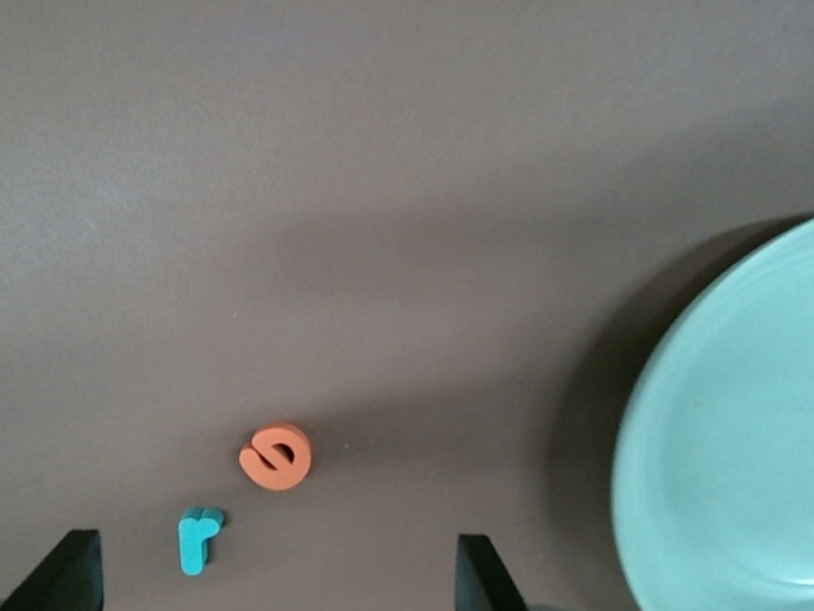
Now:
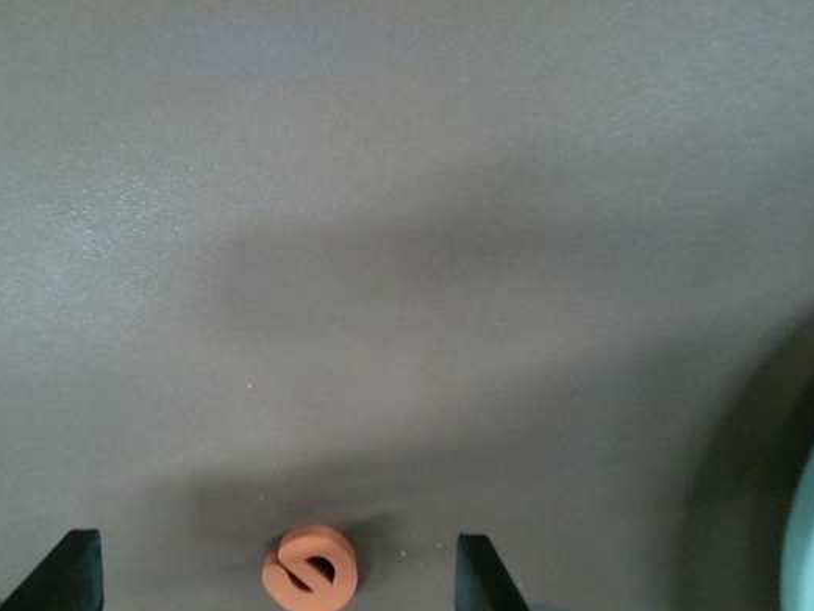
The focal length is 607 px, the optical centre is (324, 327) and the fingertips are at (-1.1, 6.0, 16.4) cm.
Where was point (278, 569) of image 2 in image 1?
[252, 452]
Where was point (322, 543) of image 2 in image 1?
[285, 434]
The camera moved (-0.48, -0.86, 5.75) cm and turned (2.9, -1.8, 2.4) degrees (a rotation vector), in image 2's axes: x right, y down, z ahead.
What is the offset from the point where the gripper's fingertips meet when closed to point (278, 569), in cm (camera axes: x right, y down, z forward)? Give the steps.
Match in image 1: (252, 452)
Lens distortion: small
Without the rotation = (252, 452) rotated by (-2.9, 1.8, -2.4) degrees = (277, 486)
Shift in y = 486 - 569 = -83 px
Pixels from centre = 486 - 327 = 159 px
Depth = (focal length * move down - pixels from centre * move ahead) / shift = (607 * (-0.86) - 159 * 5.75) / (-83) = (-522.02 - 914.25) / (-83) = -1436.27 / (-83) = 17.3 cm
Right of the camera = (x - centre x) * depth / focal length = (278 - 324) * 17.3 / 607 = -1.3 cm
Down from the camera = (y - centre y) * depth / focal length = (569 - 327) * 17.3 / 607 = 6.9 cm
Offset = (right, down, depth) - fingertips = (-1.3, 6.9, 17.3) - (-1.1, 6.0, 16.4) = (-0.2, 0.9, 0.9) cm
Between the fingers? maybe
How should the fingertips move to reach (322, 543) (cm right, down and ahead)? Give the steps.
Match in image 1: (285, 434)
Lens distortion: small
Without the rotation = (285, 434) rotated by (-2.9, 1.8, -2.4) degrees = (309, 467)
Shift in y = 467 - 543 = -76 px
Pixels from centre = 467 - 327 = 140 px
Depth = (focal length * move down - pixels from centre * move ahead) / shift = (607 * (-0.86) - 140 * 5.75) / (-76) = (-522.02 - 805) / (-76) = -1327.02 / (-76) = 17.5 cm
Right of the camera = (x - centre x) * depth / focal length = (322 - 324) * 17.5 / 607 = -0.1 cm
Down from the camera = (y - centre y) * depth / focal length = (543 - 327) * 17.5 / 607 = 6.2 cm
Offset = (right, down, depth) - fingertips = (-0.1, 6.2, 17.5) - (-1.1, 6.0, 16.4) = (1.0, 0.2, 1.1) cm
Between the fingers? maybe
